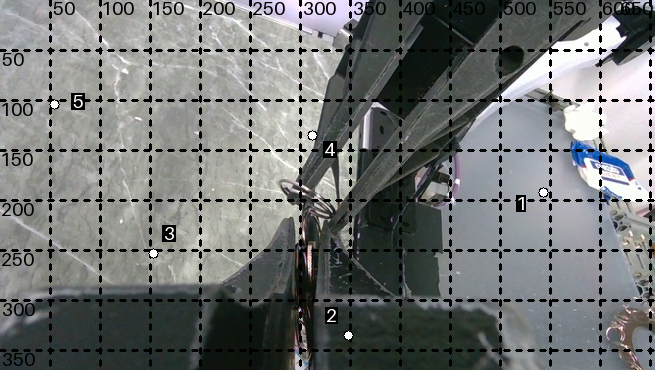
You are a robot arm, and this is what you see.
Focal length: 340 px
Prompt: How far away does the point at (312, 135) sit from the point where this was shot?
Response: 47.4 cm

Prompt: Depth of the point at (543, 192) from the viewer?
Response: 58.5 cm

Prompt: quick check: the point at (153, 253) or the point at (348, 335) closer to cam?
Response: The point at (348, 335)

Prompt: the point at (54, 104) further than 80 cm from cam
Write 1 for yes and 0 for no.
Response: 0

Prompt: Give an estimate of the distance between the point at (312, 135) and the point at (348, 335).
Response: 45.1 cm

